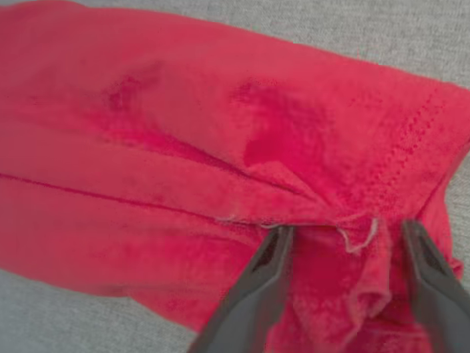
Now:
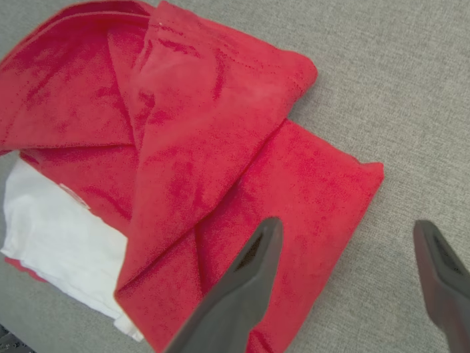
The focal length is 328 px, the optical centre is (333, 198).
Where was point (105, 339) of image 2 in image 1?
[6, 333]
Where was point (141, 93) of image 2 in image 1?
moved
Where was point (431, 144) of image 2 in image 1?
out of view
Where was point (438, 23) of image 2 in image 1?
out of view
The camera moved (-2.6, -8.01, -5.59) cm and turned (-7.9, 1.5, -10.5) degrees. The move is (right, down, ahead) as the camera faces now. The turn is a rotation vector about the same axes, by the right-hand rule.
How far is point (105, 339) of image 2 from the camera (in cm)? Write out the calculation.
In image 1: (6, 333)
Lens distortion: too large to triangulate
Depth ~ 21.7 cm
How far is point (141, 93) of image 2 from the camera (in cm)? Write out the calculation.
In image 1: it moved, so can't triangulate
Depth ~ 17.1 cm
